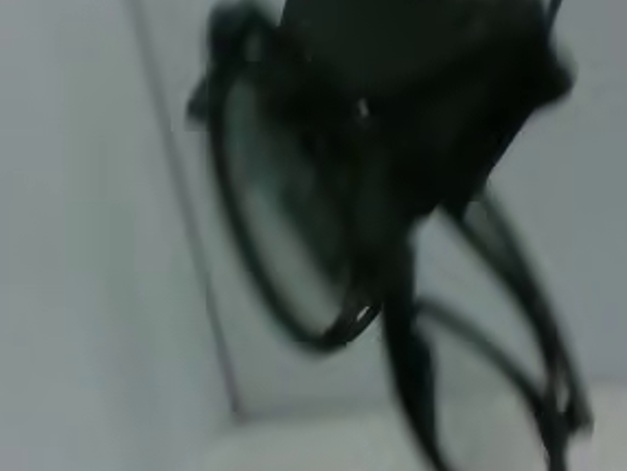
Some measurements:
pixel (520, 349) depth estimate: 89.1 cm
pixel (207, 456) distance to camera: 89.6 cm
pixel (522, 463) to pixel (207, 456) straight line: 23.8 cm
deeper of pixel (196, 320) and pixel (522, 463): pixel (196, 320)
